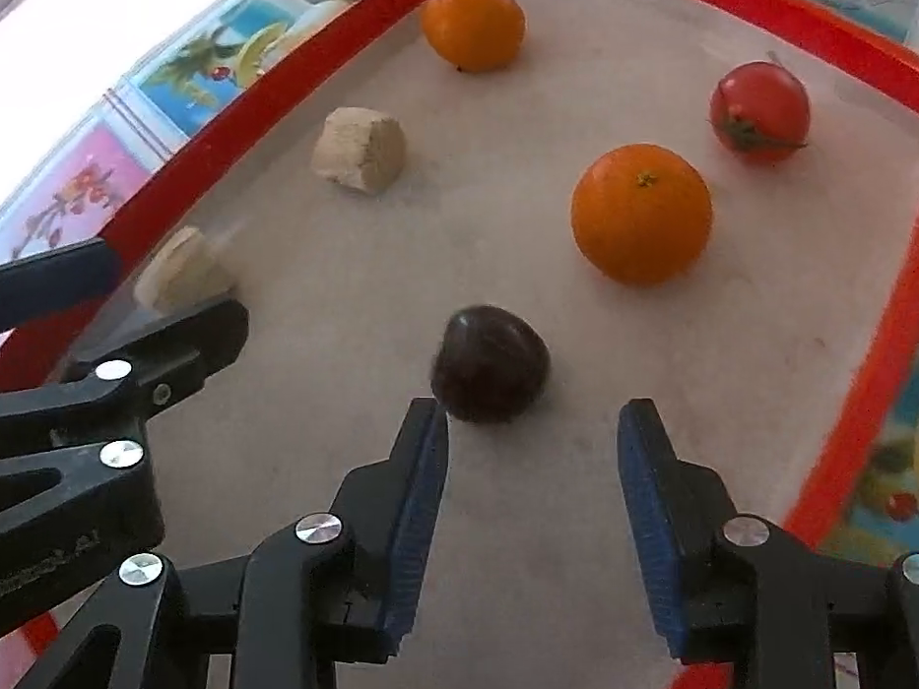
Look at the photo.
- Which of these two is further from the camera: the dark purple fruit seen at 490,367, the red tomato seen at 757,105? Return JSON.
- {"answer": "red tomato"}
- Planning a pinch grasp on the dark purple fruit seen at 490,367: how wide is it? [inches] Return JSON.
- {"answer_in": 1.0}
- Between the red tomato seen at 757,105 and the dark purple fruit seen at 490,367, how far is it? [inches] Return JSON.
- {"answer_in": 4.0}
